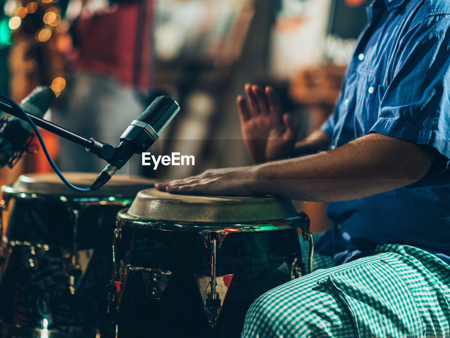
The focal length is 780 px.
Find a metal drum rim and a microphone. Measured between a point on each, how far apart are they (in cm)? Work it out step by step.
Metal drum rim: pixel (211, 226), depth ≈ 121.2 cm
Microphone: pixel (140, 136), depth ≈ 117.8 cm
Gap in the image plane ≈ 17.5 cm
Depth gap = 121.2 - 117.8 = 3.4 cm
Straight-line distance = √(gap in the image plane² + depth gap²) = √(17.5² + 3.4²) = 17.8 cm
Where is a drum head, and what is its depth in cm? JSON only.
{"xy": [209, 207], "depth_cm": 122.8}
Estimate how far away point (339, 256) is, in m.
1.378
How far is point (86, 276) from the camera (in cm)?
144.2
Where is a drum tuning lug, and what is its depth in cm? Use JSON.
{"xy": [211, 297], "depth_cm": 120.6}
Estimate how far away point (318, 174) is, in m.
1.219
